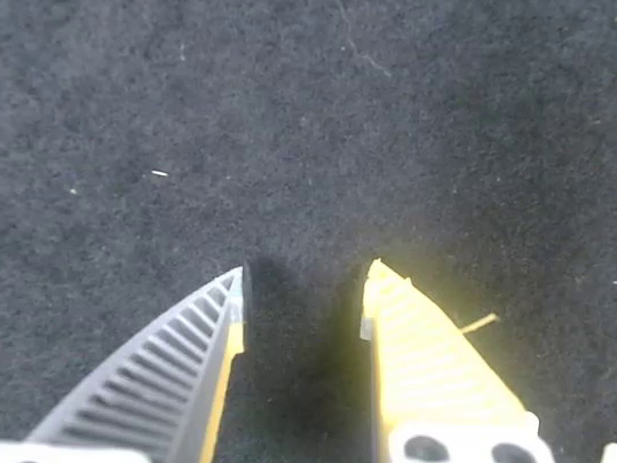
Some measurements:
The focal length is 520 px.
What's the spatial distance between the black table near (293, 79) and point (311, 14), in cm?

1.4 cm

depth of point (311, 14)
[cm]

10.9 cm

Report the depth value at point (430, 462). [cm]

7.5 cm

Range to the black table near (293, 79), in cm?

11.2 cm

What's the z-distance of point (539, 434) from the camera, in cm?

15.0 cm

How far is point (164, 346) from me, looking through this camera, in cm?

9.5 cm

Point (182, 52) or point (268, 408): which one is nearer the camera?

Point (182, 52)

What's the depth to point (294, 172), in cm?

11.9 cm

